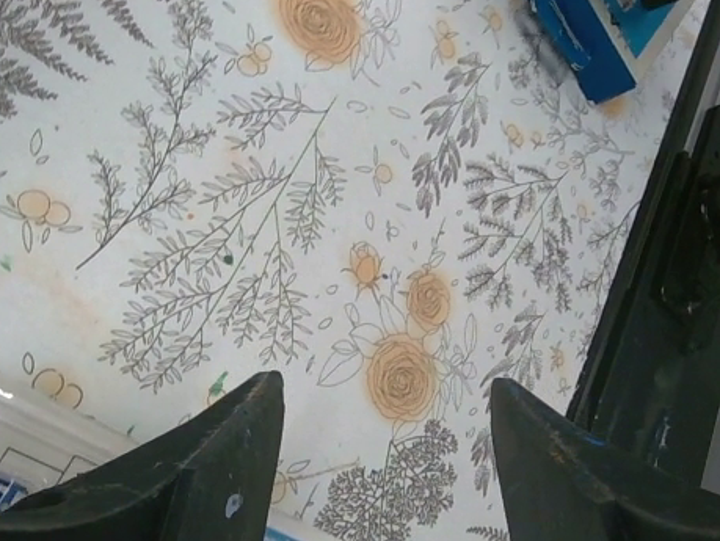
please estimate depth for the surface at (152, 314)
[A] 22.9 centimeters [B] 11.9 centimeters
[A]
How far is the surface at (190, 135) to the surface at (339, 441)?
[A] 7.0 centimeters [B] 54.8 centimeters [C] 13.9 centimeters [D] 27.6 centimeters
[C]
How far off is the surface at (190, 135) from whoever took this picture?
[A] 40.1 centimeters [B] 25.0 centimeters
[B]
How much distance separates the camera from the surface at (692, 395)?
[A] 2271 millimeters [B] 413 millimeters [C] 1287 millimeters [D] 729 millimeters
[B]
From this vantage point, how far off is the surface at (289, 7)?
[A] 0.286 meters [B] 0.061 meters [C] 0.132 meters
[A]
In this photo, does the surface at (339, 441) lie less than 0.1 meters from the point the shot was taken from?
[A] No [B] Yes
[A]
